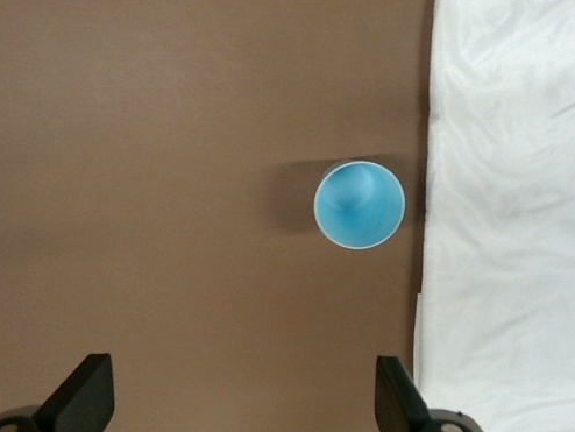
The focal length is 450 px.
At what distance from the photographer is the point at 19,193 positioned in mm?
468

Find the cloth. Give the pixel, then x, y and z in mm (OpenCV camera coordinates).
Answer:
[538,185], at (249, -30, 454)

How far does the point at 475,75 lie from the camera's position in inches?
16.78

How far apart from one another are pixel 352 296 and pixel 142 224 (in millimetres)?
240

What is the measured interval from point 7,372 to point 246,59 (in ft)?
1.507

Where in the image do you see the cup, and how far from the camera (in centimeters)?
(361, 204), 46.7 centimeters

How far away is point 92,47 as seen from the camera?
42.9 centimetres

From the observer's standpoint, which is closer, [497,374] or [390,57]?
[390,57]

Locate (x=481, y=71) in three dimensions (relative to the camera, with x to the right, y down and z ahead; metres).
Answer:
(0.181, -0.135, 0.425)

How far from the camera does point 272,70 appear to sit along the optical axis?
434 millimetres

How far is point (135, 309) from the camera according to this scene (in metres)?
0.503

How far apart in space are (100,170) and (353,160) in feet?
0.853

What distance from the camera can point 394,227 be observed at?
1.286 feet

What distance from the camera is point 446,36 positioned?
0.417m

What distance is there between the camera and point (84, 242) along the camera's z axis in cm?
48.2

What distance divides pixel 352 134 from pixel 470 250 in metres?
0.172

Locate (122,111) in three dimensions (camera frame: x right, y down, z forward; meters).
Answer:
(-0.165, -0.105, 0.445)

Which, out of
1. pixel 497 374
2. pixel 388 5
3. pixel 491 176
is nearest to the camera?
pixel 388 5

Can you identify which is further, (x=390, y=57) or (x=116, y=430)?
(x=116, y=430)
